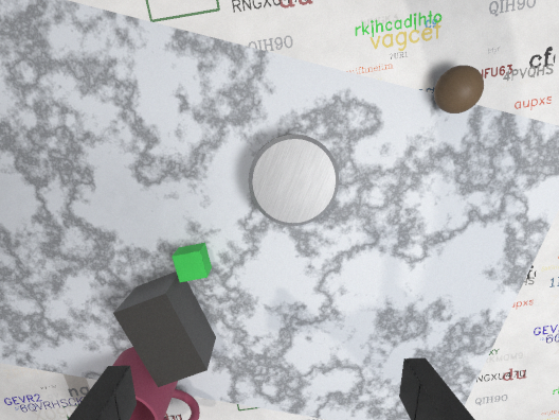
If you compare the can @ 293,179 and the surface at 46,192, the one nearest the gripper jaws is the can @ 293,179.
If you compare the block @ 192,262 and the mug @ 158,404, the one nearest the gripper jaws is the block.
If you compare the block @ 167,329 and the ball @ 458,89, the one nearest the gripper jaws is the block.
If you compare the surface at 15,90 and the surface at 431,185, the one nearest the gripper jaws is the surface at 431,185.
